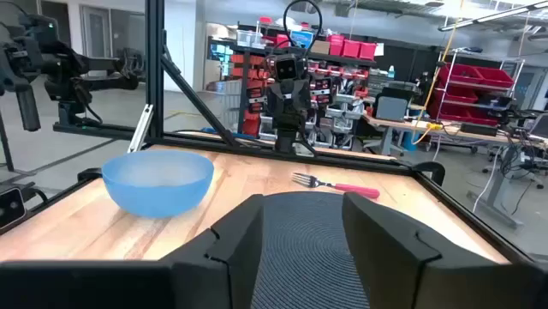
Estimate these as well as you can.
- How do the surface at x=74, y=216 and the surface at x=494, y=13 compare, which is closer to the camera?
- the surface at x=74, y=216
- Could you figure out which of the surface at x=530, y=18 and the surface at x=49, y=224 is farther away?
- the surface at x=530, y=18
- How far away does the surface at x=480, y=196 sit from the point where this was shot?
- about 2910 mm
